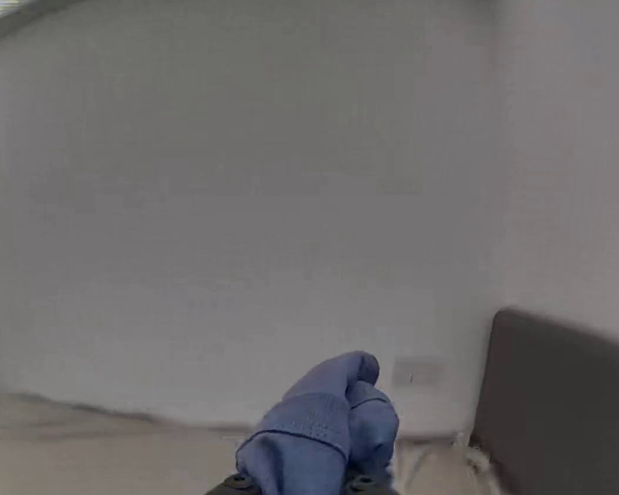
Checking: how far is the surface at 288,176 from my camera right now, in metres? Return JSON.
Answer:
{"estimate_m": 1.057}
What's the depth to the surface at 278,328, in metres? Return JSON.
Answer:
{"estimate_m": 1.035}
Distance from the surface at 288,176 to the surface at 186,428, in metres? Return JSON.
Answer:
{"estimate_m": 0.920}
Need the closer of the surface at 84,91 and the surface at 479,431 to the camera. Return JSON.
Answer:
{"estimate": "surface at 479,431"}
